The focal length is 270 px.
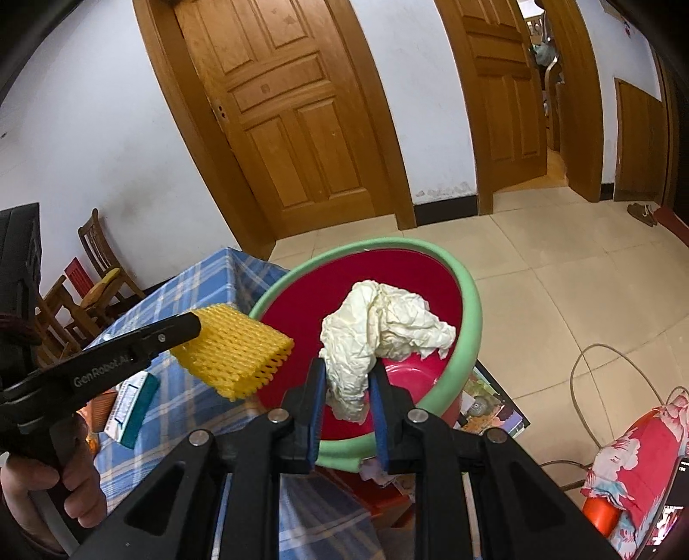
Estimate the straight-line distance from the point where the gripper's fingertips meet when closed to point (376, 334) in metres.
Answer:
0.032

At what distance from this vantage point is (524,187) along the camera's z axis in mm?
1353

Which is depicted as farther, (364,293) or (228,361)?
(228,361)

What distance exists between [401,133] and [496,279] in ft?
2.460

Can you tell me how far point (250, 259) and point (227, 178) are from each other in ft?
3.423

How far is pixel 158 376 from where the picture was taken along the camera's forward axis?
0.239 m

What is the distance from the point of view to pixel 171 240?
4.608 ft

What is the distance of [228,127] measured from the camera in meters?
1.165

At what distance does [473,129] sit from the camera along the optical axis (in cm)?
92.4

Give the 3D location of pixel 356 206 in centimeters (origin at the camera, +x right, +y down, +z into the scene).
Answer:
(6.9, -54.6, 149.4)

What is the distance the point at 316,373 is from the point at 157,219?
1.740 meters

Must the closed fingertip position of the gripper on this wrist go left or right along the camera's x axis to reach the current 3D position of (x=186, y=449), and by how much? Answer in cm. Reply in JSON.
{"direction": "left", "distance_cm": 4.6}

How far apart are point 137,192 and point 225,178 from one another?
0.630m

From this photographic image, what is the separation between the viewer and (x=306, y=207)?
151.7 cm

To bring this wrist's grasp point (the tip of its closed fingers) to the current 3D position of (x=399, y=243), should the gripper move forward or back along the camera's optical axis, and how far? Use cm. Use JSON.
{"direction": "forward", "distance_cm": 16.1}

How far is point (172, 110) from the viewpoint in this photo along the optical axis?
2.784 feet

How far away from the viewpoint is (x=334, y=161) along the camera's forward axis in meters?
1.313

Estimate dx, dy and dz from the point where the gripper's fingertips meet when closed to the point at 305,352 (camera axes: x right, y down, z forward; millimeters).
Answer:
(-58, 39, 240)

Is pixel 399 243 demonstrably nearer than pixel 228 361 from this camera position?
No

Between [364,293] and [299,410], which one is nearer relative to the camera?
[299,410]

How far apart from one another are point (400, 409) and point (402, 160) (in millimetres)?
1225

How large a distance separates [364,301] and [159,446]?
0.229m

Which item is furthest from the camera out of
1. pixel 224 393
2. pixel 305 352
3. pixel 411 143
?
pixel 411 143

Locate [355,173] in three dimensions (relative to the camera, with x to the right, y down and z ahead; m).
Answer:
(0.060, -0.698, 1.352)

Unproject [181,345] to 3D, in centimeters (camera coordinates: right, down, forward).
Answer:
(-11.6, 3.3, 16.0)

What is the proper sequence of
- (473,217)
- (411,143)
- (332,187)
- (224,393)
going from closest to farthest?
(224,393) → (411,143) → (473,217) → (332,187)

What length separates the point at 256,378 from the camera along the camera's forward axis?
16.9 cm
